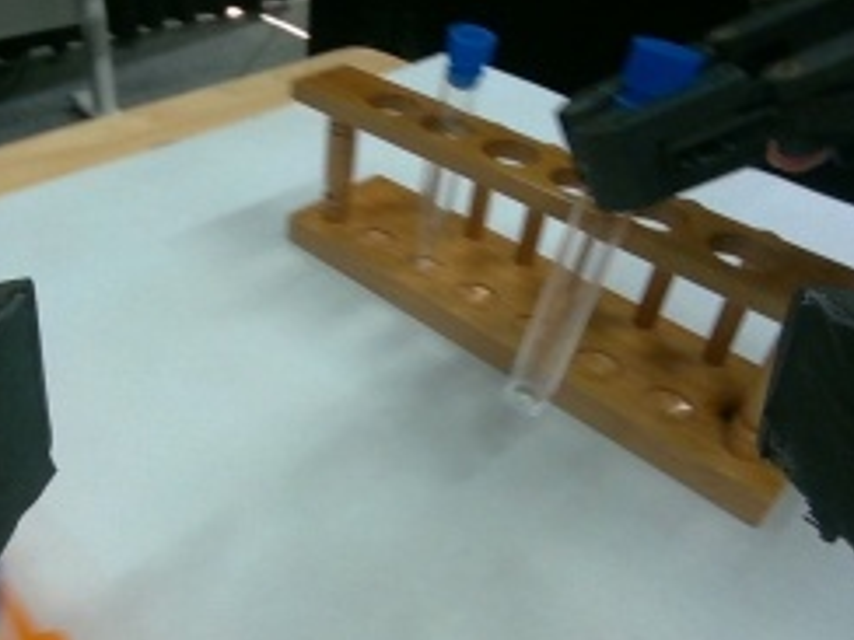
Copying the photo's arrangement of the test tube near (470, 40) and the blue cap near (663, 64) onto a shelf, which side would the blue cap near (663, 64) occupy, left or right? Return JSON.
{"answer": "right"}

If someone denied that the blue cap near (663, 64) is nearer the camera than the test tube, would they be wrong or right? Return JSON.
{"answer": "wrong"}

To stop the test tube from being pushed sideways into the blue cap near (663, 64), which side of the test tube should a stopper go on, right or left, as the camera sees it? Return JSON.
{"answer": "right"}

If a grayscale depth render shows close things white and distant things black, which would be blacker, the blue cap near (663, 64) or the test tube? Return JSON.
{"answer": "the test tube"}

